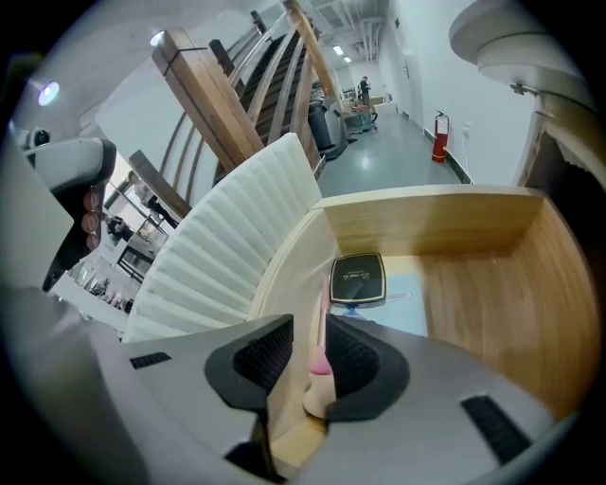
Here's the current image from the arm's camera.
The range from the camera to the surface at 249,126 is 51 cm.
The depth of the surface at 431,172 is 98 cm.
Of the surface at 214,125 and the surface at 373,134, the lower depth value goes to the surface at 214,125.
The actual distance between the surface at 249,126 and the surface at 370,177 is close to 113 cm.
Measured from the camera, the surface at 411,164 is 115 cm away.
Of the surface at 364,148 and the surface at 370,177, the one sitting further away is the surface at 364,148.
